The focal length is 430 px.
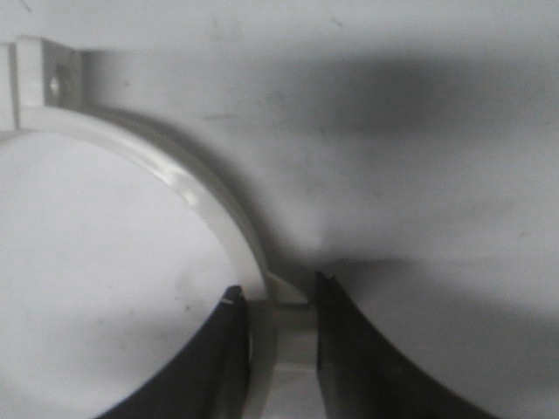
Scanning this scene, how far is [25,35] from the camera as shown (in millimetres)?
120

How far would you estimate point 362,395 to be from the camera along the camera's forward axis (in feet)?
0.224

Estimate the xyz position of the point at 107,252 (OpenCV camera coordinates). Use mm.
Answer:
(-51, 16, 130)

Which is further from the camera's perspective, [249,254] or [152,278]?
[152,278]

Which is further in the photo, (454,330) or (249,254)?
(454,330)

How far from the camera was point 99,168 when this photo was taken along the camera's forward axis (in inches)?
4.97

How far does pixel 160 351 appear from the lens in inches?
5.29

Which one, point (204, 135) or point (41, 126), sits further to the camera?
point (204, 135)

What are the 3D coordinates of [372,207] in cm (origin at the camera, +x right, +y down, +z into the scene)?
(2.8, 0.2, 12.4)

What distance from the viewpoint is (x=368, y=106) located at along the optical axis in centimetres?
12.0

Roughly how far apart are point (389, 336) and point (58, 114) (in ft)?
0.355

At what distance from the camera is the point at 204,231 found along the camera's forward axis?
12.8 cm

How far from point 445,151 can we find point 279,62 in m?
0.052

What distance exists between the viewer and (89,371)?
136mm

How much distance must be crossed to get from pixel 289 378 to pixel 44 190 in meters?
0.091

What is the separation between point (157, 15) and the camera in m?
0.118

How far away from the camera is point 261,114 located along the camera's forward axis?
12.2 cm

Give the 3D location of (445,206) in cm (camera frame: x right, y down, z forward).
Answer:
(4.8, 0.2, 12.3)

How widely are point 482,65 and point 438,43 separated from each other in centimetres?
1.3

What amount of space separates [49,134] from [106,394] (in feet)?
0.270

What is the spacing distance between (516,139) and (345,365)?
8.2 centimetres
